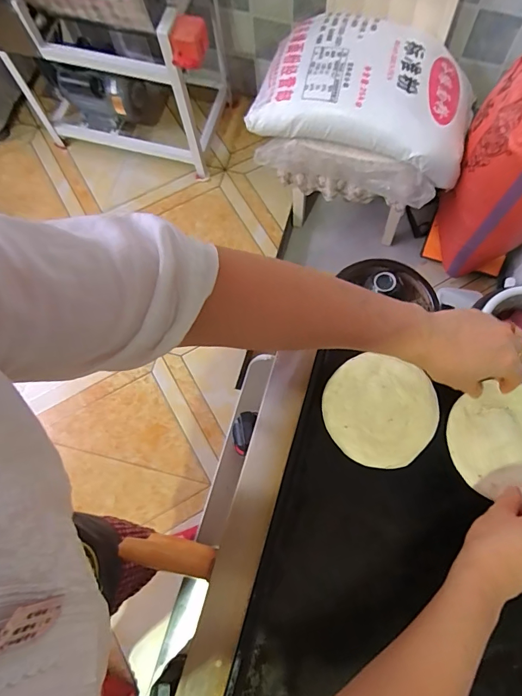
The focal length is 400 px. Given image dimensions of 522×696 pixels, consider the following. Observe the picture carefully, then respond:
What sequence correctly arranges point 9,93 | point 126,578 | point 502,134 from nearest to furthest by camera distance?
point 126,578, point 502,134, point 9,93

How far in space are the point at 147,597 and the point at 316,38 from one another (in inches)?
66.68

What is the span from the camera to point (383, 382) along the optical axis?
1.458 feet

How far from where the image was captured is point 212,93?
5.949ft

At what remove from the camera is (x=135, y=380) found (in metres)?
1.384

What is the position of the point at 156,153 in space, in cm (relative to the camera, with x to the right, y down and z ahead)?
(-37.4, -70.3, 166.3)

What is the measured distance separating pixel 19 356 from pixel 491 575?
369 millimetres

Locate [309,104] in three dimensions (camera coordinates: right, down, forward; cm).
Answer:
(14.8, -66.6, 122.1)

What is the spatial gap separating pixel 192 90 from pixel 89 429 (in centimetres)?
138.0

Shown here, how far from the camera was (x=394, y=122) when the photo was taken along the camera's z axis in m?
1.196

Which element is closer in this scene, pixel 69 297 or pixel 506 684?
pixel 69 297

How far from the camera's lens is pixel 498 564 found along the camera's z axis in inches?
11.45

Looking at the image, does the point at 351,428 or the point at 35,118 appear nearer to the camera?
the point at 351,428

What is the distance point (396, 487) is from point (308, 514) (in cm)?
10.2

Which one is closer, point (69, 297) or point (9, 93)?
point (69, 297)

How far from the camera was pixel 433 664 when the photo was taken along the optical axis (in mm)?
246

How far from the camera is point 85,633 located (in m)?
0.274

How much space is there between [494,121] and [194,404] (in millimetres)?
1191

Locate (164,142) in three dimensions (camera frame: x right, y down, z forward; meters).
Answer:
(-0.345, -0.746, 1.670)

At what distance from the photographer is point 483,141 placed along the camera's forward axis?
1142 millimetres

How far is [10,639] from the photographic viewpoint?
22.6cm

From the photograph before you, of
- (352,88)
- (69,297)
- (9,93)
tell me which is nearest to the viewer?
(69,297)

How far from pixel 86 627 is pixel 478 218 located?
142.5cm
